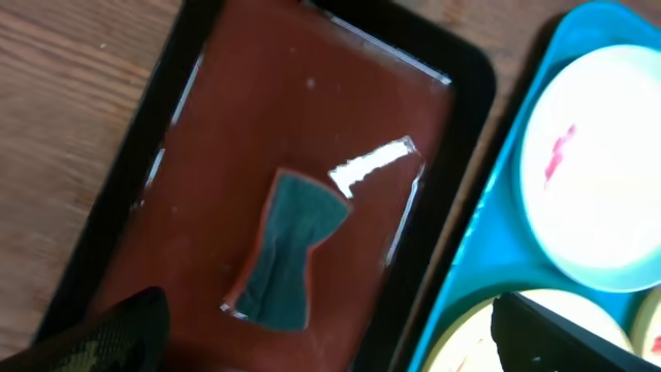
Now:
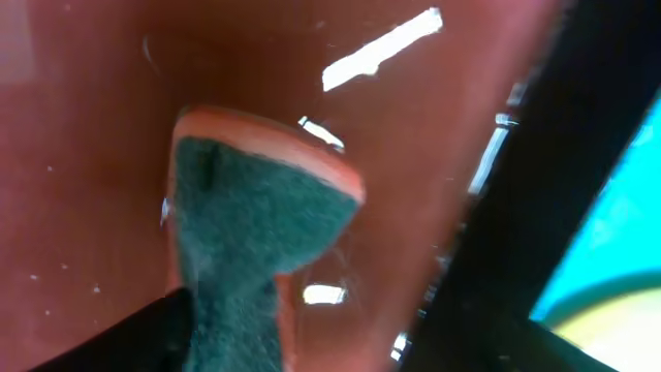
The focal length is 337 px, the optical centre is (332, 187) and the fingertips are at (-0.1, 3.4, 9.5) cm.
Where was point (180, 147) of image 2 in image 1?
[280, 175]
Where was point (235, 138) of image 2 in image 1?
[303, 178]
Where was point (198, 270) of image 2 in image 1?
[275, 237]
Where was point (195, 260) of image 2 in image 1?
[275, 233]
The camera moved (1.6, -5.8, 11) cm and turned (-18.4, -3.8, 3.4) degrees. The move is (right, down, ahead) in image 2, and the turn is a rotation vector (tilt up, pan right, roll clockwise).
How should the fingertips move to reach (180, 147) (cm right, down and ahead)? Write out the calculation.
In image 1: (280, 175)
Lens distortion: small
Corrected for the turn = (280, 175) rotated by (18.4, 3.8, -3.4) degrees = (296, 65)
Shift in x = 296 - 180 = 116 px
Pixels from centre = 296 - 332 = -36 px
Depth = (focal length * move right - pixels from centre * move ahead) / shift = (337 * 1.6 - (-36) * 11) / 116 = (539.2 - (-396)) / 116 = 935.2 / 116 = 8.1 cm
Right of the camera = (x - centre x) * depth / focal length = (180 - 332) * 8.1 / 337 = -3.7 cm
Down from the camera = (y - centre y) * depth / focal length = (147 - 187) * 8.1 / 337 = -1.0 cm
From the fingertips = (right, down, depth) - fingertips = (-3.7, -1.0, 8.1) - (-0.1, 3.4, 9.5) = (-3.6, -4.4, -1.4) cm
Between the fingers? no
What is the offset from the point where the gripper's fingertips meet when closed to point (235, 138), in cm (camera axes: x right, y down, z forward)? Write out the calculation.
In image 1: (303, 178)
Lens distortion: small
Corrected for the turn = (303, 178) rotated by (18.4, 3.8, -3.4) degrees = (321, 66)
Shift in x = 321 - 235 = 86 px
Pixels from centre = 321 - 332 = -11 px
Depth = (focal length * move right - pixels from centre * move ahead) / shift = (337 * 1.6 - (-11) * 11) / 86 = (539.2 - (-121)) / 86 = 660.2 / 86 = 7.7 cm
Right of the camera = (x - centre x) * depth / focal length = (235 - 332) * 7.7 / 337 = -2.2 cm
Down from the camera = (y - centre y) * depth / focal length = (138 - 187) * 7.7 / 337 = -1.1 cm
From the fingertips = (right, down, depth) - fingertips = (-2.2, -1.1, 7.7) - (-0.1, 3.4, 9.5) = (-2.1, -4.5, -1.8) cm
Between the fingers? no
